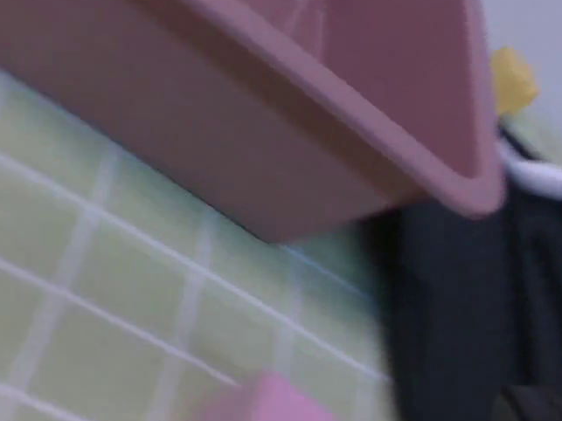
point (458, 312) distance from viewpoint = 427 mm
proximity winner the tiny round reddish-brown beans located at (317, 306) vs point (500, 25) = can't see any tiny round reddish-brown beans
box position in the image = (227, 99)
